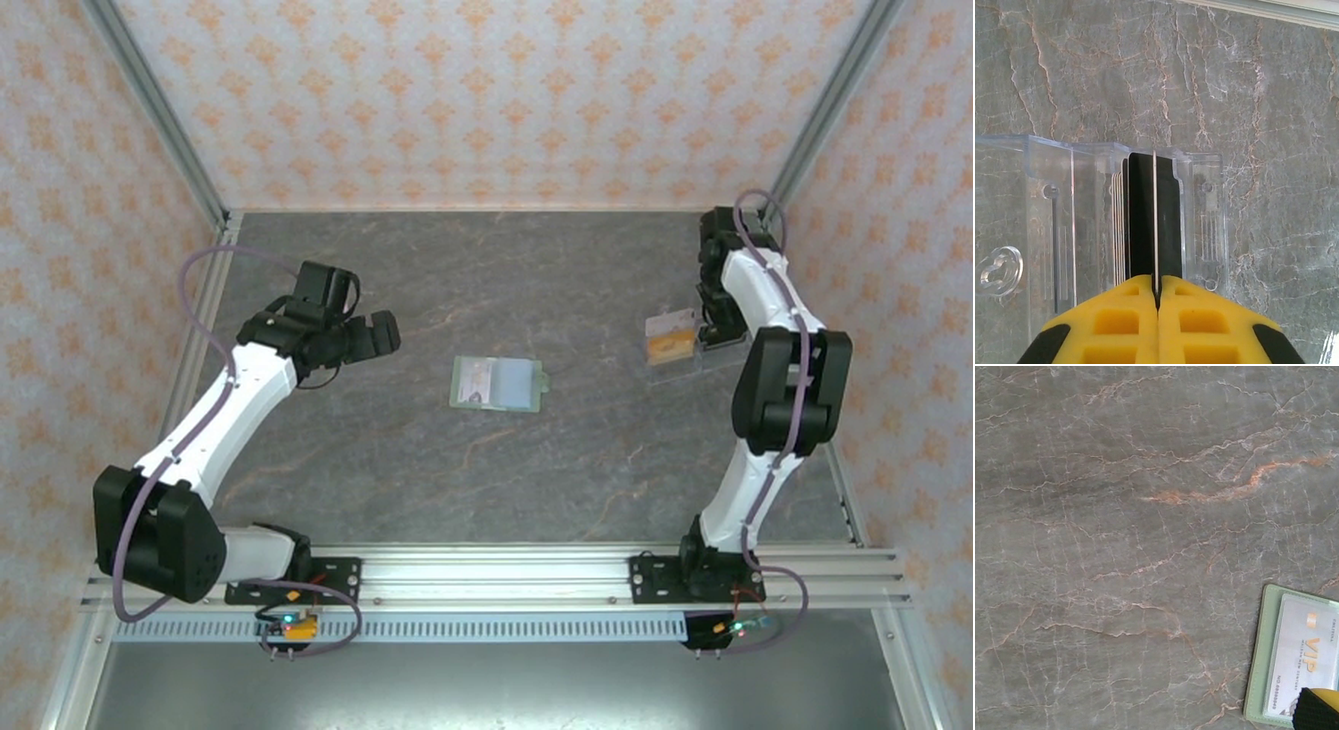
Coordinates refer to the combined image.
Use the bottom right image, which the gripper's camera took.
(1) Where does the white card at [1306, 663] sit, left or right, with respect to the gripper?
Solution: right
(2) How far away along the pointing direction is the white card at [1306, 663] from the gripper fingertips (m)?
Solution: 0.146 m
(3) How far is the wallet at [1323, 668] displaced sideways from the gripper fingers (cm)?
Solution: 15.7 cm to the right
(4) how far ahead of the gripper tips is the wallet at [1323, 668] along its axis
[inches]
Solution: 5.8 in
